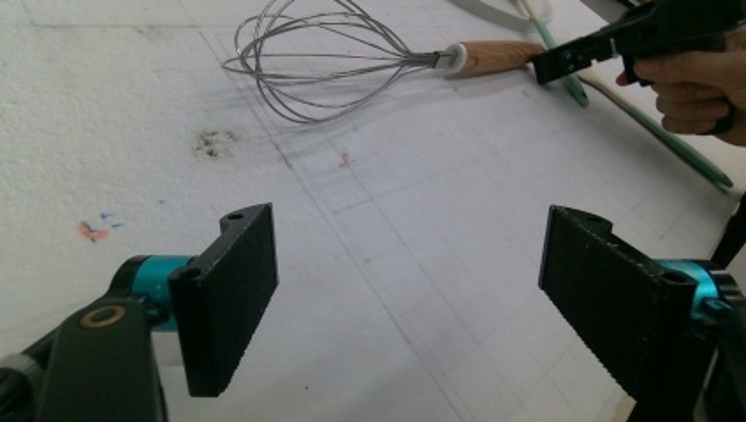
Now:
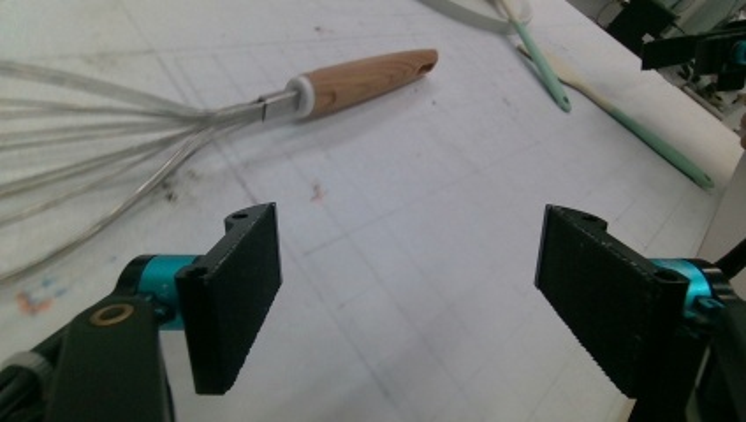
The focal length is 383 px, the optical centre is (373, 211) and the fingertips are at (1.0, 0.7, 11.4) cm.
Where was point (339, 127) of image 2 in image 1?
[367, 105]
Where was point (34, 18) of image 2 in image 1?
out of view
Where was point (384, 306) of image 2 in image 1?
[407, 264]
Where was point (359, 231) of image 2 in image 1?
[384, 196]
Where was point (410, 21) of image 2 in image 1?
[434, 15]
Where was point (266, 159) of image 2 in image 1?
[299, 127]
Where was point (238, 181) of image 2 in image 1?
[273, 145]
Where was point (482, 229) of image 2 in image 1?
[500, 206]
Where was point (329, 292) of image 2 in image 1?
[356, 247]
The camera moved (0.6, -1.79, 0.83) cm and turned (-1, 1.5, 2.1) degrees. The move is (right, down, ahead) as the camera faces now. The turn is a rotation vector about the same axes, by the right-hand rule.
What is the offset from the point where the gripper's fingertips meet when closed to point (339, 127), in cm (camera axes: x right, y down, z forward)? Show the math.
Match in image 1: (367, 105)
Lens distortion: small
Corrected for the turn = (367, 105) rotated by (1, -1.5, -2.1) degrees = (353, 98)
Disparity in y = 98 − 127 = -29 px
Pixels from centre = 98 − 211 = -113 px
Depth = (focal length × move down − pixels from centre × move ahead) / disparity = (383 × (-1.79) − (-113) × 0.83) / (-29) = (-685.57 − (-93.79)) / (-29) = -591.78 / (-29) = 20.4 cm
Right of the camera = (x − centre x) × depth / focal length = (339 − 373) × 20.4 / 383 = -1.8 cm
Down from the camera = (y − centre y) × depth / focal length = (127 − 211) × 20.4 / 383 = -4.5 cm
Offset = (right, down, depth) − fingertips = (-1.8, -4.5, 20.4) − (1.0, 0.7, 11.4) = (-2.8, -5.2, 9.0) cm
Between the fingers? no
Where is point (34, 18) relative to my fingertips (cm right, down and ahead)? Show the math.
Match in image 1: out of view, so can't triangulate
Depth by eye ≈ 16.3 cm
Right of the camera = (x − centre x) × depth / focal length = (34 − 373) × 16.3 / 383 = -14.4 cm
Down from the camera = (y − centre y) × depth / focal length = (18 − 211) × 16.3 / 383 = -8.2 cm
Offset = (right, down, depth) − fingertips = (-14.4, -8.2, 16.3) − (1.0, 0.7, 11.4) = (-15.4, -8.9, 4.9) cm
Between the fingers? no
